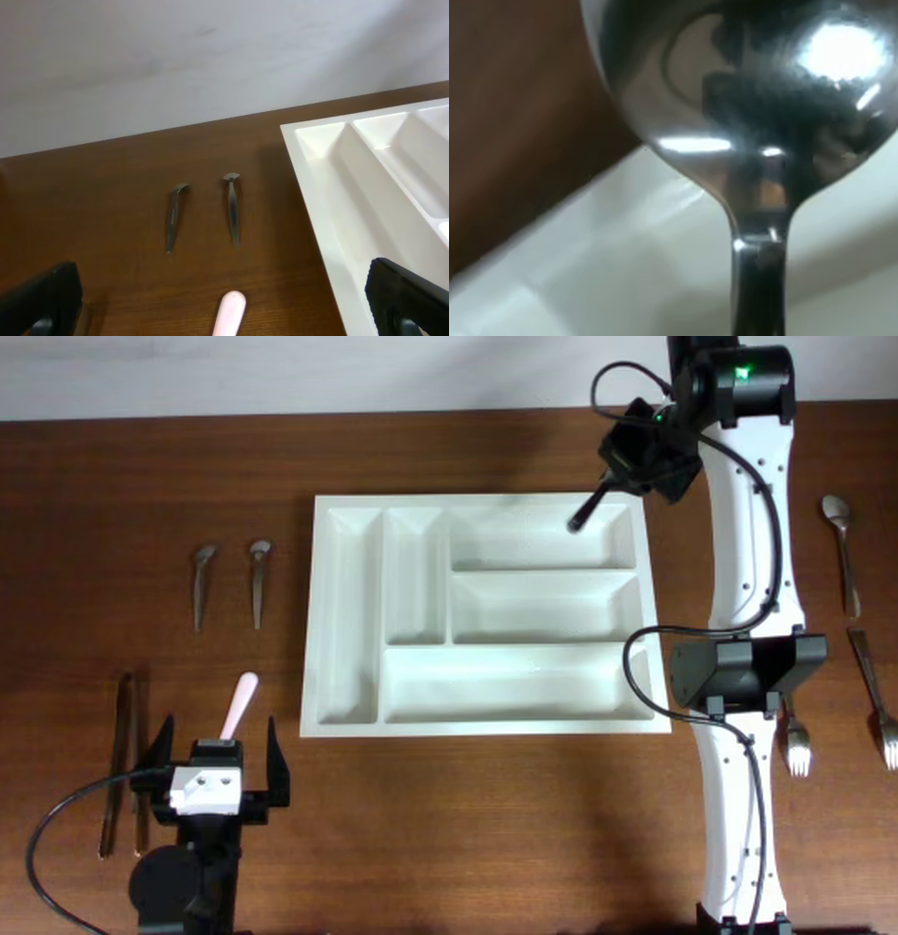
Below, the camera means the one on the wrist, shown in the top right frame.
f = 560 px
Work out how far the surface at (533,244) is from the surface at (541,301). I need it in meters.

0.036

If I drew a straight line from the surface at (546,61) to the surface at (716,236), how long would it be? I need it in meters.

0.126

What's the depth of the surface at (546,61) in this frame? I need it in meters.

0.302

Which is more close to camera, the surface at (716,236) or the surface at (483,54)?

surface at (716,236)

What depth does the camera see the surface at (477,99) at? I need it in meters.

0.341

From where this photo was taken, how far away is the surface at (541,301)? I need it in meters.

0.300

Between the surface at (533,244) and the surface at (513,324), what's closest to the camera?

surface at (533,244)

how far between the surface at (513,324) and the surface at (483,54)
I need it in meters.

0.161

